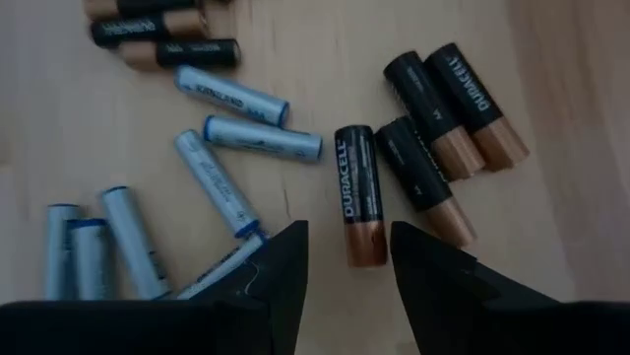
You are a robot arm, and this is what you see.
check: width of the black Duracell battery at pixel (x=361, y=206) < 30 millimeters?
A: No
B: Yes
B
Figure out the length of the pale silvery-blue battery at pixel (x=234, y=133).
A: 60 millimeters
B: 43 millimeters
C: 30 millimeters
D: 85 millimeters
B
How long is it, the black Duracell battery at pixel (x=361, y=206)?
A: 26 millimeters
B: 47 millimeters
B
